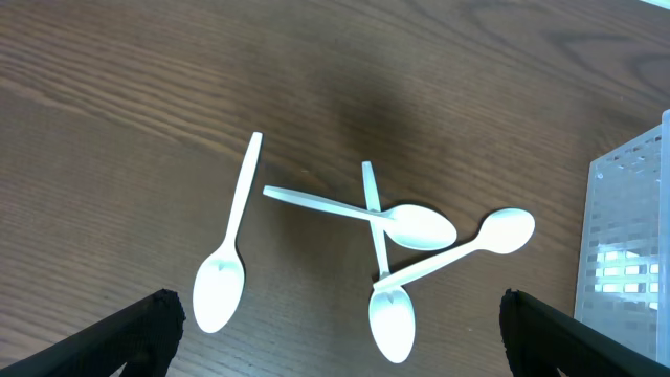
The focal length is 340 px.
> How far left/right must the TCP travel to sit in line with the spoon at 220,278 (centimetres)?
9.1 cm left
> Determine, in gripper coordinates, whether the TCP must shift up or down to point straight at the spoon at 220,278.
down
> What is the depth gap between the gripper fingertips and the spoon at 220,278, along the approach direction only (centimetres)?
13.6 cm
